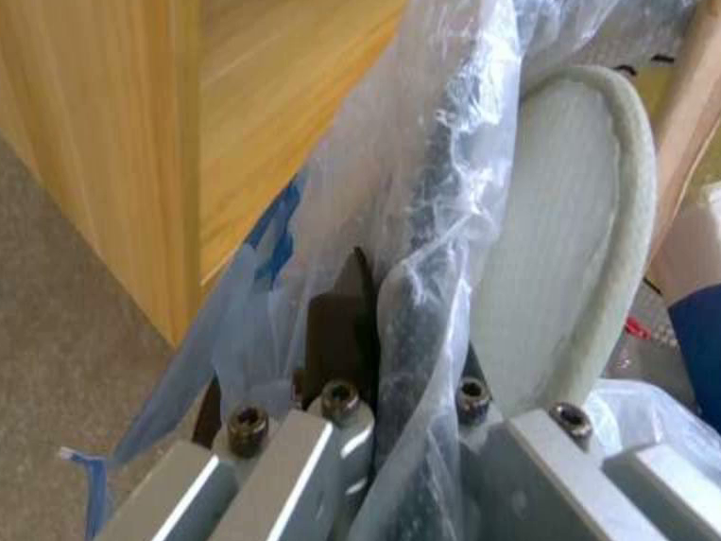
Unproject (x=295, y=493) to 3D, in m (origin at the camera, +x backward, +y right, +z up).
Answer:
(-0.078, -0.011, -0.029)

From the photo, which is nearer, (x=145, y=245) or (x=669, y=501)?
(x=669, y=501)

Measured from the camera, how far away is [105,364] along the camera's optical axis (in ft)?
1.23

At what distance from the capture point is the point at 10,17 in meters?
0.29

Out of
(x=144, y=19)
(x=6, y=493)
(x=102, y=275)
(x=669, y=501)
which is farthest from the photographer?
(x=102, y=275)

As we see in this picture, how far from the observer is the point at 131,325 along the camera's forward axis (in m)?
0.40

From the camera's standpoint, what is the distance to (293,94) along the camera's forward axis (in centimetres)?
44.7

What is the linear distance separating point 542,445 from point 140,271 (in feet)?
1.12

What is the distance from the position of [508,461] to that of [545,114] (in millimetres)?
101

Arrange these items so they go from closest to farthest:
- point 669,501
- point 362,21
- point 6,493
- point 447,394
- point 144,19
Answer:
point 669,501
point 447,394
point 144,19
point 6,493
point 362,21

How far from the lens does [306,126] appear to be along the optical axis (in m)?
0.43

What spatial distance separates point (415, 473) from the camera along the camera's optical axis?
0.10 m

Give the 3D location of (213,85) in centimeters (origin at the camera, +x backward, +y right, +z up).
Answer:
(-42.4, -13.8, 12.9)

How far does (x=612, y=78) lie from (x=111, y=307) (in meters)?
0.40

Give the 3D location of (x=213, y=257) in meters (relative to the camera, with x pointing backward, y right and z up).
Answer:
(-0.346, -0.113, 0.007)

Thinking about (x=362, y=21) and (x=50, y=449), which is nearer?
(x=50, y=449)

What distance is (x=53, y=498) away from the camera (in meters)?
0.32

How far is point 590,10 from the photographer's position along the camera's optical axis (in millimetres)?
155

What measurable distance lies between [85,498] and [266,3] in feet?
1.31

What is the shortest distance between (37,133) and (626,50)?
0.41 meters

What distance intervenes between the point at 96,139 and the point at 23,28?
0.230ft

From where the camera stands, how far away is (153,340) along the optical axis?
0.40m

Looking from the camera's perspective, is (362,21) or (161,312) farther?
(362,21)
